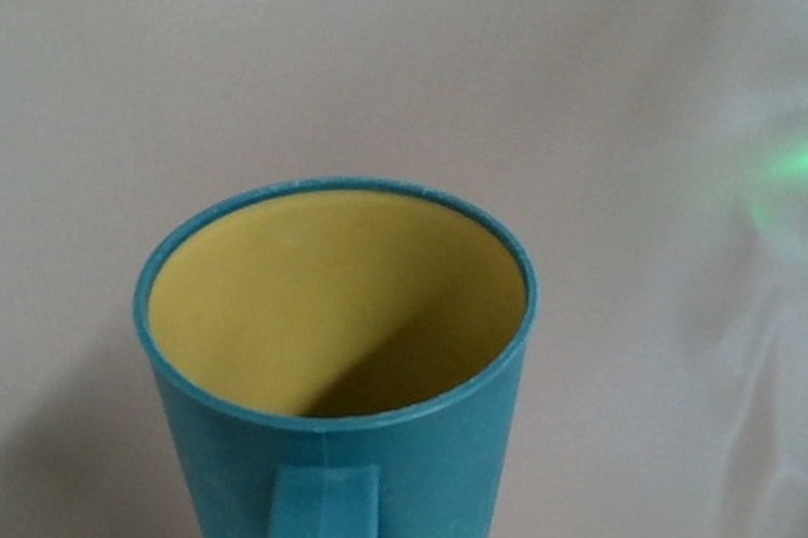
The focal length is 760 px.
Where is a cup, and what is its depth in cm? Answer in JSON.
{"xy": [336, 327], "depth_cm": 20.4}
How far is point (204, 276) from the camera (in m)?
0.173
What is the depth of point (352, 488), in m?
0.132
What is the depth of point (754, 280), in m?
0.794
